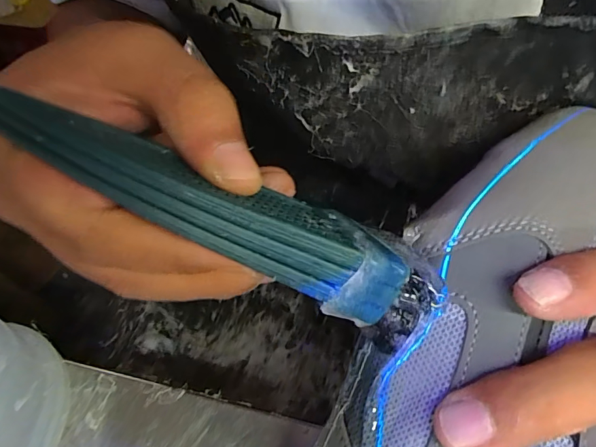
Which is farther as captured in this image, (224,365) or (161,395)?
(224,365)

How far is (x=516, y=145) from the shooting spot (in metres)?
0.156

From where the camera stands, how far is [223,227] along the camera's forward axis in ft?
0.369

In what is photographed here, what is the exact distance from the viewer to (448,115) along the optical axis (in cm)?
18.8

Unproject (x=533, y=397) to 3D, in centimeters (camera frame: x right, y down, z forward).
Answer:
(6.3, 4.7, 11.6)

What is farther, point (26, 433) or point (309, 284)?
point (26, 433)

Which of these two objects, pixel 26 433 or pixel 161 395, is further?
pixel 161 395

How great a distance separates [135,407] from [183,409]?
29mm

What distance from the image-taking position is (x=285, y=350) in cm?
35.8

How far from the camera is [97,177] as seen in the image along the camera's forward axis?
104 millimetres

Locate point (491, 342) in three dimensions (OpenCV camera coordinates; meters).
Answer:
(0.058, 0.036, 0.131)

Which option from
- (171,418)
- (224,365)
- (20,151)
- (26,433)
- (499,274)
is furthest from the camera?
(224,365)

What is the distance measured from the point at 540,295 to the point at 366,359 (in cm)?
5.9

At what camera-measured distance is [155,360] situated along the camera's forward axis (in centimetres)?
33.9

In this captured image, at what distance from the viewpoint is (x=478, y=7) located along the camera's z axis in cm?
18.0

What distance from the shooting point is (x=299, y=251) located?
12.0 centimetres

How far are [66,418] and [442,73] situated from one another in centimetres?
26.0

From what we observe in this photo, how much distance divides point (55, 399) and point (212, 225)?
185 millimetres

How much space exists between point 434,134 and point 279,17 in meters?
0.098

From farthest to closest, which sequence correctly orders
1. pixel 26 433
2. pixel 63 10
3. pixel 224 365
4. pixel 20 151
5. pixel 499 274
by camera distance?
1. pixel 224 365
2. pixel 63 10
3. pixel 26 433
4. pixel 499 274
5. pixel 20 151

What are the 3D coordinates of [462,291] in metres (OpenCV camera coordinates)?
(0.051, 0.021, 0.135)

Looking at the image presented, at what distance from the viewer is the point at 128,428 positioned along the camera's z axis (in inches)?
9.15
